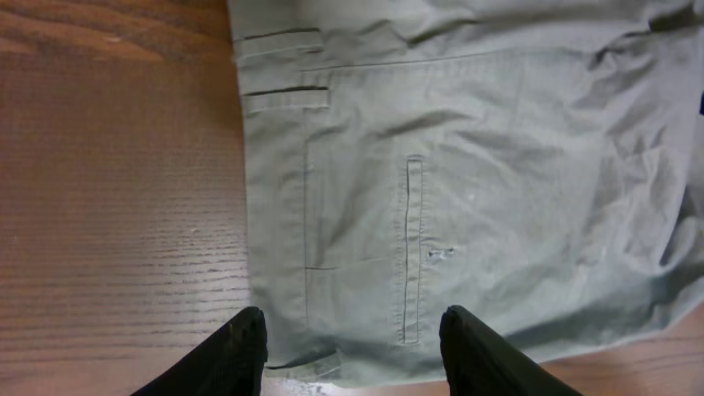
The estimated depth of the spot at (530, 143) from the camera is 10.7 inches.
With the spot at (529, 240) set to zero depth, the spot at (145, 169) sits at -3.3 inches.
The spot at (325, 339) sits 10.0 inches from the camera.
